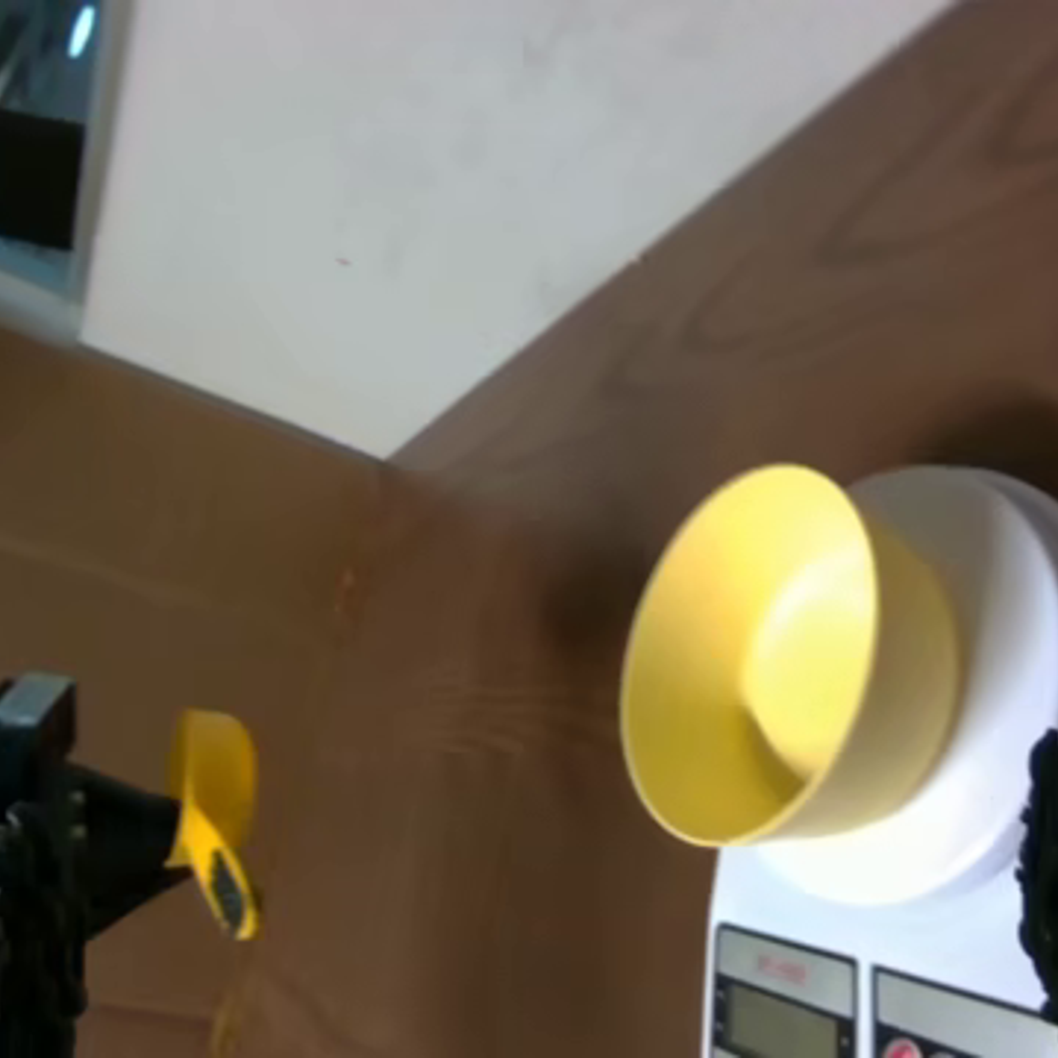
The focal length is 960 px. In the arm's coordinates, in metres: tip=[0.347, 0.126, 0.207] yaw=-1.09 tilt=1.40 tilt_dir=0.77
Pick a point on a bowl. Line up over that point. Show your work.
Bowl: pixel (794, 645)
Where the gripper would land: right of the image
Gap right in the image ~ -0.095 m
Gap up in the image ~ 0.169 m
Image right, in the arm's axes = (cos(yaw), sin(yaw)) = (cos(-1.09), sin(-1.09)) = (0.462, -0.887)
Image up, in the arm's axes = (-sin(yaw), cos(yaw)) = (0.887, 0.462)
Move = gap right * image right + gap up * image up = -0.095 * (0.462, -0.887) + 0.169 * (0.887, 0.462) = (0.106, 0.162) m
Target = tip + move = (0.347, 0.126) + (0.106, 0.162) = (0.453, 0.288) m
Length of the move = sqrt(0.106**2 + 0.162**2) = 0.194 m
Lined up before moving (within 0.02 m)? 0.194 >= 0.02, so no
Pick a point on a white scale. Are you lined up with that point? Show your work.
White scale: pixel (871, 965)
Where the gripper would land: right of the image
Gap right in the image ~ -0.116 m
Gap up in the image ~ 0.071 m
Image right, in the arm's axes = (cos(yaw), sin(yaw)) = (cos(-1.09), sin(-1.09)) = (0.462, -0.887)
Image up, in the arm's axes = (-sin(yaw), cos(yaw)) = (0.887, 0.462)
Move = gap right * image right + gap up * image up = -0.116 * (0.462, -0.887) + 0.071 * (0.887, 0.462) = (0.009, 0.136) m
Target = tip + move = (0.347, 0.126) + (0.009, 0.136) = (0.356, 0.262) m
Length of the move = sqrt(0.009**2 + 0.136**2) = 0.136 m
Lined up (within 0.02 m)? 0.136 >= 0.02, so no
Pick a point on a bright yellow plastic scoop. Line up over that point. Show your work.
Bright yellow plastic scoop: pixel (213, 750)
Where the gripper would land: right of the image
Gap right in the image ~ -0.277 m
Gap up in the image ~ 0.172 m
Image right, in the arm's axes = (cos(yaw), sin(yaw)) = (cos(-1.09), sin(-1.09)) = (0.462, -0.887)
Image up, in the arm's axes = (-sin(yaw), cos(yaw)) = (0.887, 0.462)
Move = gap right * image right + gap up * image up = -0.277 * (0.462, -0.887) + 0.172 * (0.887, 0.462) = (0.025, 0.325) m
Target = tip + move = (0.347, 0.126) + (0.025, 0.325) = (0.372, 0.451) m
Length of the move = sqrt(0.025**2 + 0.325**2) = 0.326 m
Lined up before moving (within 0.02 m)? 0.326 >= 0.02, so no
